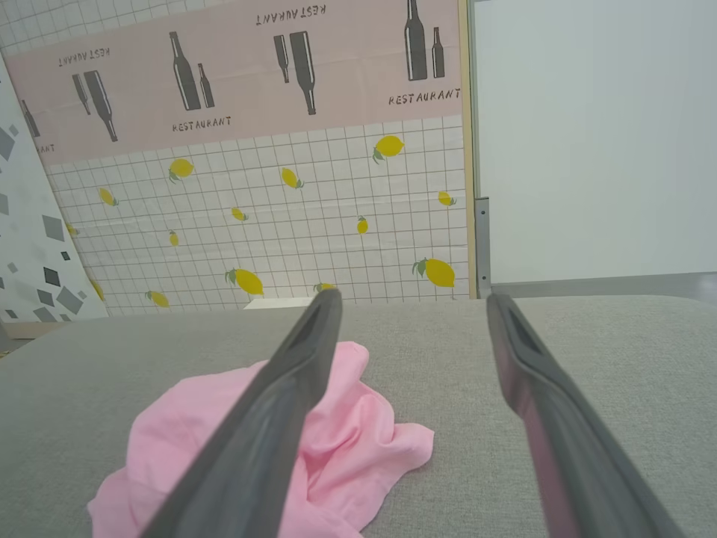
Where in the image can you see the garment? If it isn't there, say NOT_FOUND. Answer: (356, 441)
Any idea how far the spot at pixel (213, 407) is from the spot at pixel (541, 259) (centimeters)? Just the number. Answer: 103.3
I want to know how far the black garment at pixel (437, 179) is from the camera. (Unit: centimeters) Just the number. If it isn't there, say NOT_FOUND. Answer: NOT_FOUND
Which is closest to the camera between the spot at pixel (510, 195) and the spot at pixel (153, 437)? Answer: spot at pixel (153, 437)
